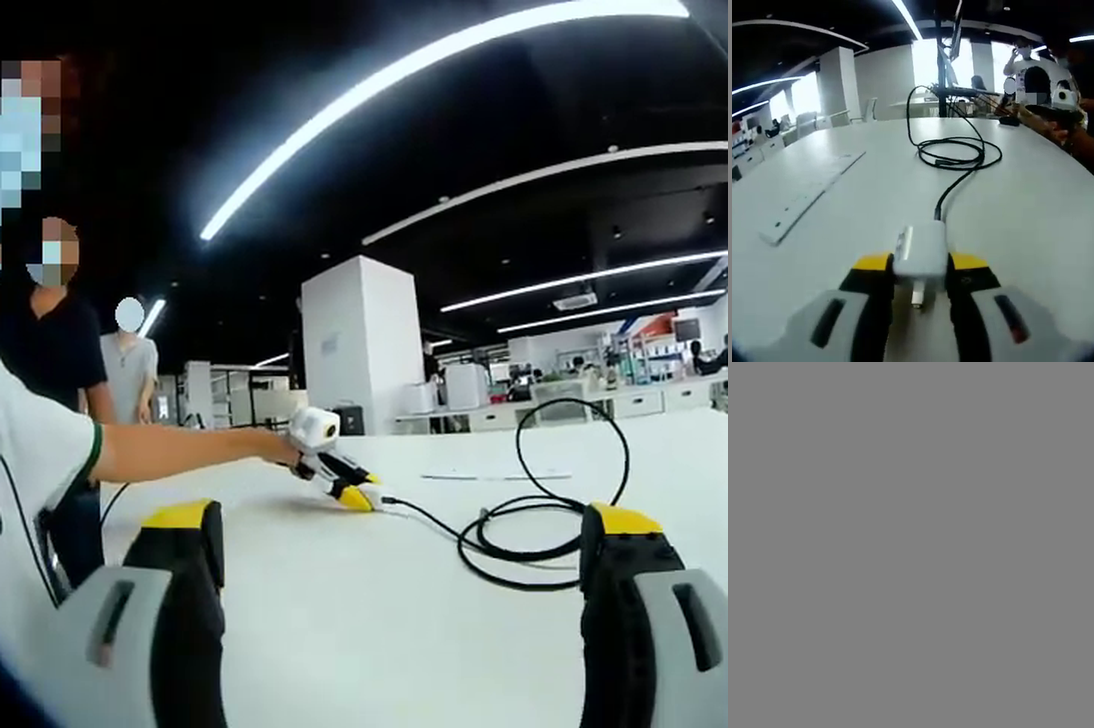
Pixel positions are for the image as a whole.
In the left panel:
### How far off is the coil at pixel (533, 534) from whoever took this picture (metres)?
0.28 metres.

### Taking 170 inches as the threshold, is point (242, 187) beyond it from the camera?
No.

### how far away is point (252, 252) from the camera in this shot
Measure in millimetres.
3529 millimetres.

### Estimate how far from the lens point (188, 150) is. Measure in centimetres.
185 centimetres.

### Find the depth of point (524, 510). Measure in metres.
0.35 metres.

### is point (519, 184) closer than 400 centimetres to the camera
Yes.

